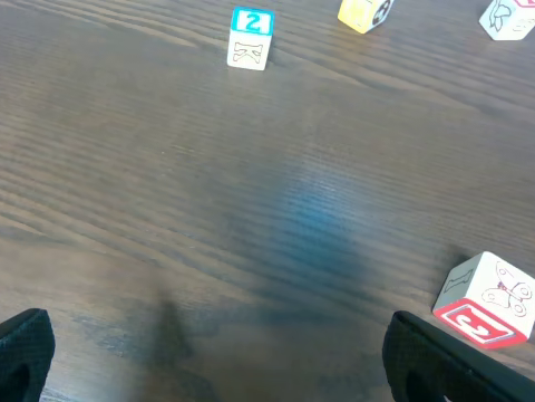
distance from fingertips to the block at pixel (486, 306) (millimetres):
141
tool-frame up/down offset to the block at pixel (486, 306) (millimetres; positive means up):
-42
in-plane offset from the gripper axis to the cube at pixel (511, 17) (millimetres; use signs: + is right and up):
247, 78
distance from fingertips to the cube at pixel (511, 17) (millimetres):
373
